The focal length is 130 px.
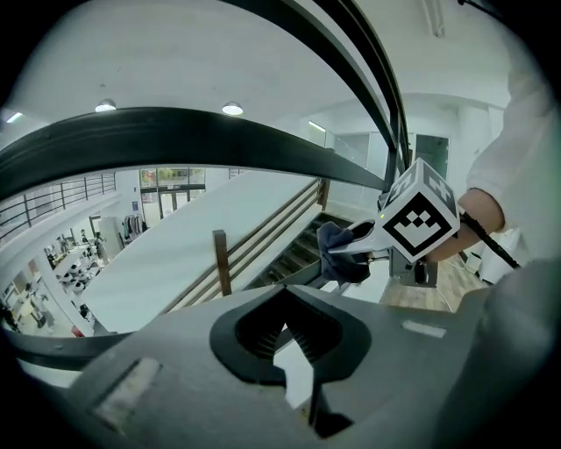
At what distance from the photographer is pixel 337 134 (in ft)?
12.29

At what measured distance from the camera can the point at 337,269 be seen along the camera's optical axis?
22.1 centimetres

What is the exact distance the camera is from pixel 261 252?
1960 millimetres

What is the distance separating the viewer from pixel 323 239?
0.785 feet

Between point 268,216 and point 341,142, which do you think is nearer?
point 268,216

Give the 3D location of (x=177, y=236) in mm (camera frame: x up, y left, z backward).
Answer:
(-153, 1165, -1236)

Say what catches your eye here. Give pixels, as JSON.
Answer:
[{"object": "broad dark band", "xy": [131, 145]}]

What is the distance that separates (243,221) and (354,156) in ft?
12.61

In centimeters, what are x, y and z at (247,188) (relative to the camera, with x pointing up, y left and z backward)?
(42.1, 44.8, -161.2)

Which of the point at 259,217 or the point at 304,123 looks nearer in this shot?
the point at 259,217

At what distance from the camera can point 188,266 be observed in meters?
1.38

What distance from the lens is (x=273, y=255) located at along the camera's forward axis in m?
2.13

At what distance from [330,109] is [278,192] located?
2031 millimetres

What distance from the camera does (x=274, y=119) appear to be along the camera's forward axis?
10.640 ft

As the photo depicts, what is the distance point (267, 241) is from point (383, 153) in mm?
3761

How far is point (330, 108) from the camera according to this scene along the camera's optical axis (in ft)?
6.63

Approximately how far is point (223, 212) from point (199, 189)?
6.38 m

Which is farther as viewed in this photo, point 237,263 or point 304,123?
point 304,123
